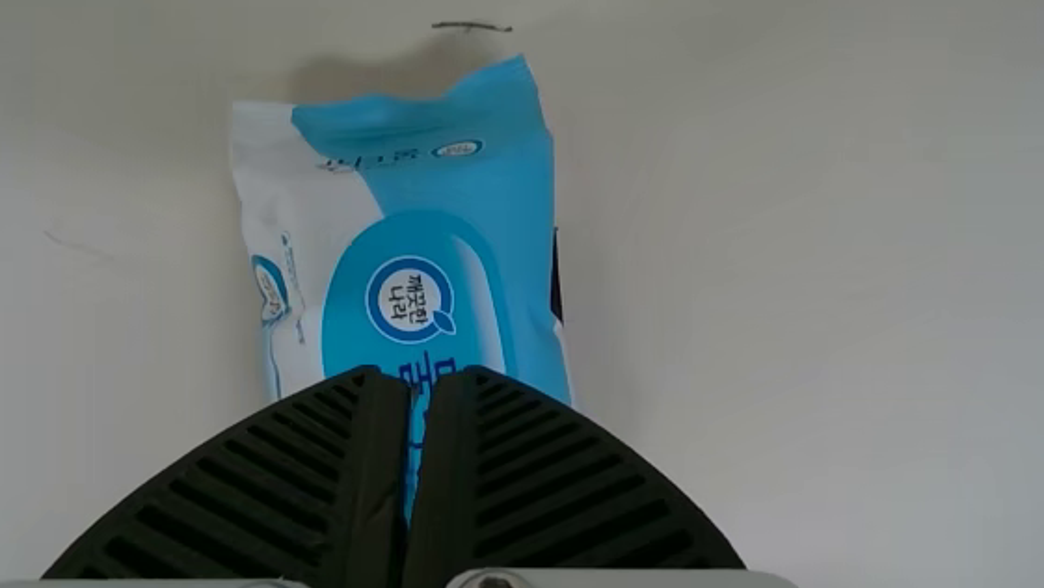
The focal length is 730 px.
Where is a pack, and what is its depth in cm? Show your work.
Pixel: (415, 242)
Edges: (259, 302), (557, 256)
Size in the image = √((557 − 259)² + (302 − 256)²) = 302 px
True size ≈ 7.4 cm
Distance = focal length × true size / size in the image = 730 × 7.4 / 302 = 17.9 cm
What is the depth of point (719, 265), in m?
0.23
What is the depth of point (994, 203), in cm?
22.8
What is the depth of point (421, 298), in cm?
16.8
